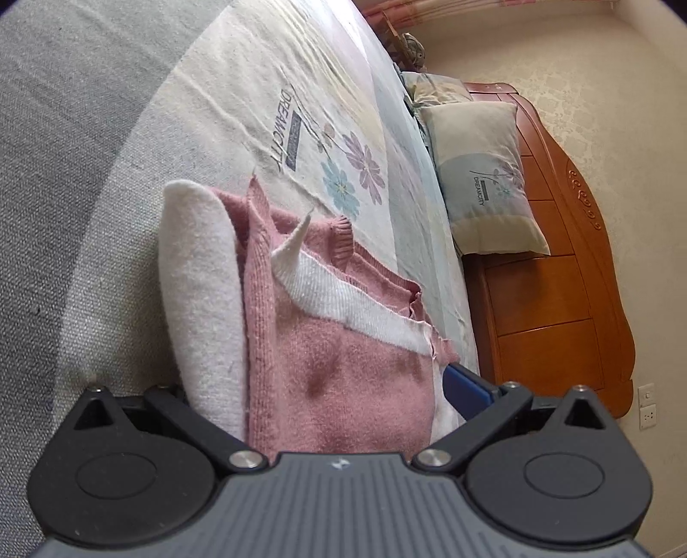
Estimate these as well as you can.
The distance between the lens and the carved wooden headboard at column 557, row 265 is 94.3 centimeters.
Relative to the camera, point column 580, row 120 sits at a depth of 103.4 centimeters.
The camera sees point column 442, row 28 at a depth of 162.7 centimeters.
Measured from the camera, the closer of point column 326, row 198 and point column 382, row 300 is point column 326, row 198.
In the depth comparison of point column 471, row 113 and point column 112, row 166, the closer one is point column 112, row 166.
